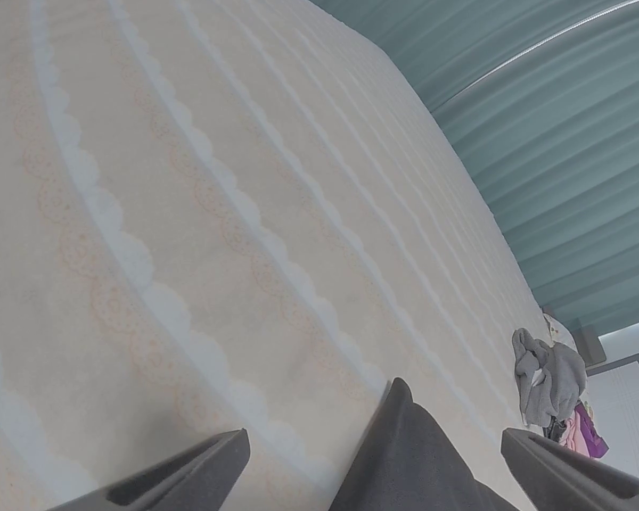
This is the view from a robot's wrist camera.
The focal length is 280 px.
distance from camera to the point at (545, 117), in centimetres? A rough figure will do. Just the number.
104
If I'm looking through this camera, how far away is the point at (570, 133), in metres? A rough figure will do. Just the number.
0.99
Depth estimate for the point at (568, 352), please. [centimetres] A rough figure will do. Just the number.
38
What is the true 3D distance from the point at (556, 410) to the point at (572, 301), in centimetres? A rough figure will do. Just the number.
141
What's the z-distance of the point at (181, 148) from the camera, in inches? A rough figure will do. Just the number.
7
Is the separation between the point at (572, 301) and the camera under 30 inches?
Nope
